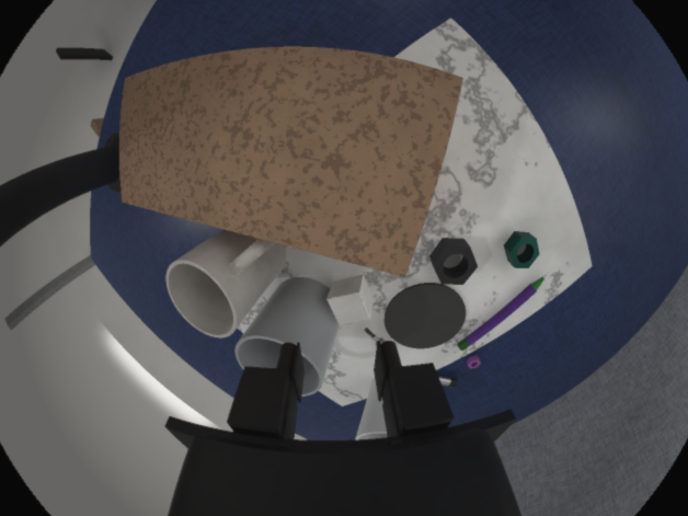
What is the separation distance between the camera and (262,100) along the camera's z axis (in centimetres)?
10.9

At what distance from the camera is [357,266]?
0.792 ft

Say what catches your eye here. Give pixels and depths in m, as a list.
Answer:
- mug (238, 287): 0.164 m
- coaster (424, 316): 0.249 m
- bolt (373, 335): 0.269 m
- nut (460, 268): 0.213 m
- box (293, 147): 0.119 m
- cube (351, 300): 0.220 m

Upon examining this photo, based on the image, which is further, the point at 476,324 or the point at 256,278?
the point at 476,324

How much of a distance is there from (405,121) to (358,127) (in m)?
0.024

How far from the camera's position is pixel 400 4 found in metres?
0.123

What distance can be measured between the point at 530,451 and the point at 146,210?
0.809 meters

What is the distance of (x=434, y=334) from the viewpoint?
0.259 meters

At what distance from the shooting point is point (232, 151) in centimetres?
12.4

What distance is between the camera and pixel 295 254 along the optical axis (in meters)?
0.248

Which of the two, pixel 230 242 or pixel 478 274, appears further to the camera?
pixel 478 274

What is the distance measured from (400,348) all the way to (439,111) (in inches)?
10.34

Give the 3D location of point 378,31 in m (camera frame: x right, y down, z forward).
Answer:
(0.030, -0.193, 0.140)

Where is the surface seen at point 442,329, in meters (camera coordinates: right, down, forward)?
(0.112, 0.081, 0.253)

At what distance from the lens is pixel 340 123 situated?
11.0 cm

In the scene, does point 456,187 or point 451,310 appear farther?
point 451,310

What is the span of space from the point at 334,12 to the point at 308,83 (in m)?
0.132

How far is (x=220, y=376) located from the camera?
1.328 ft
